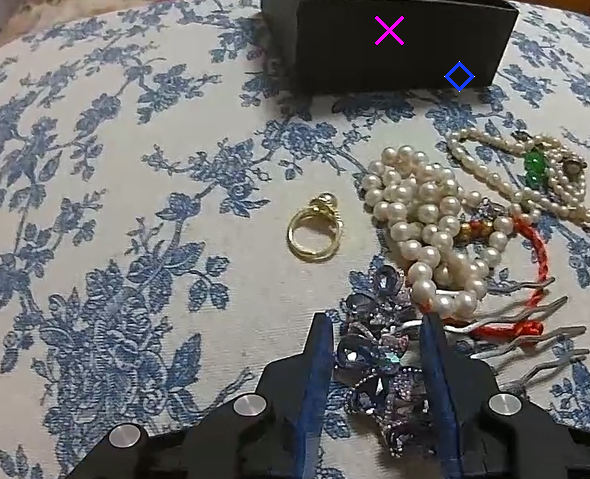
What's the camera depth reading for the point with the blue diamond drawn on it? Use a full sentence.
Seen from the camera, the point with the blue diamond drawn on it lies at a depth of 21.9 centimetres.

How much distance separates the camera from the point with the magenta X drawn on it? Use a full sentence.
The point with the magenta X drawn on it is at a depth of 18.7 centimetres.

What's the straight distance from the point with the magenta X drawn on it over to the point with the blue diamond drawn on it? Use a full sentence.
The point with the blue diamond drawn on it lies at a distance from the point with the magenta X drawn on it of about 6.0 centimetres.

